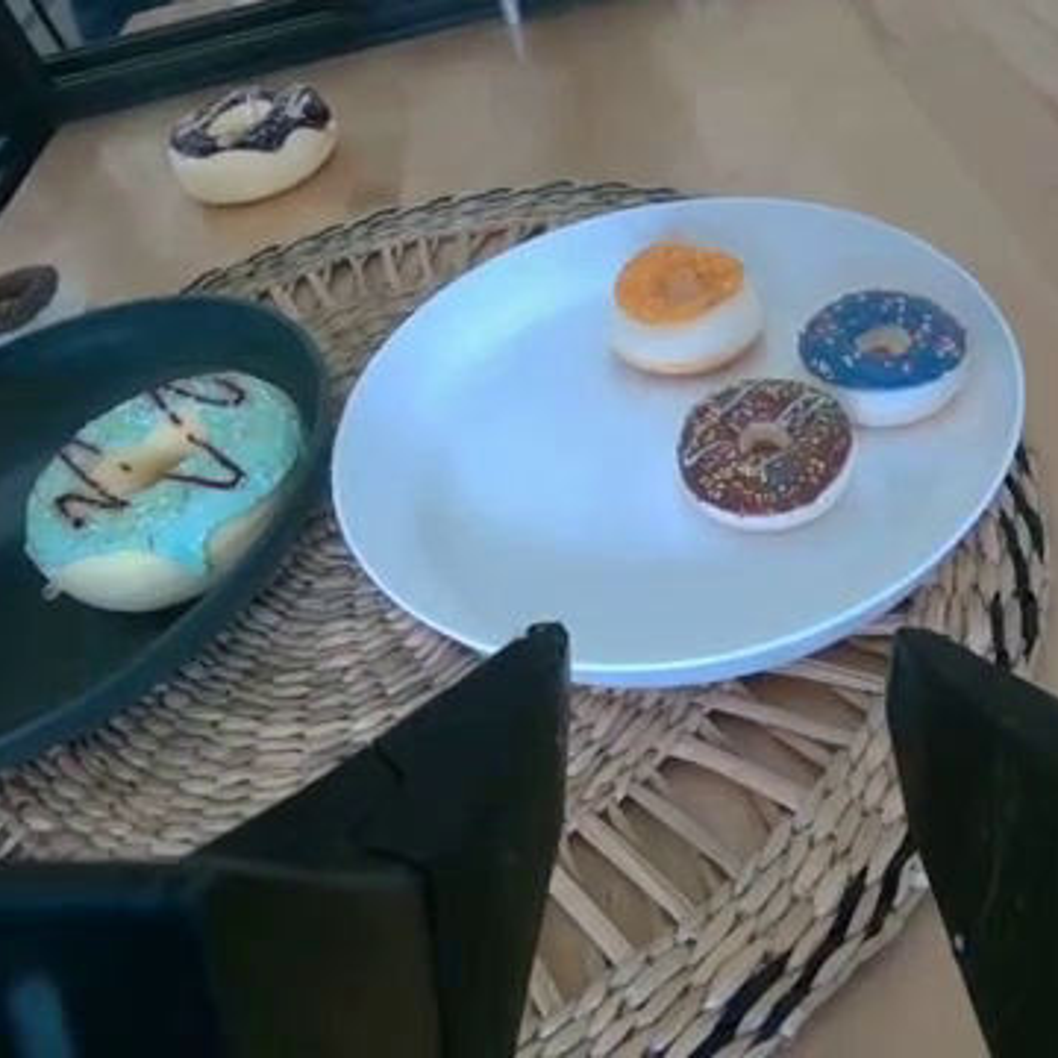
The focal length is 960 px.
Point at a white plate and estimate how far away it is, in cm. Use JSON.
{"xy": [530, 504], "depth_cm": 27.9}
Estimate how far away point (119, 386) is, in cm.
34.0
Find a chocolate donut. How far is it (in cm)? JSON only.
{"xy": [248, 133], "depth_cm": 45.7}
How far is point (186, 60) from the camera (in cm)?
58.1
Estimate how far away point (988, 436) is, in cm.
25.0
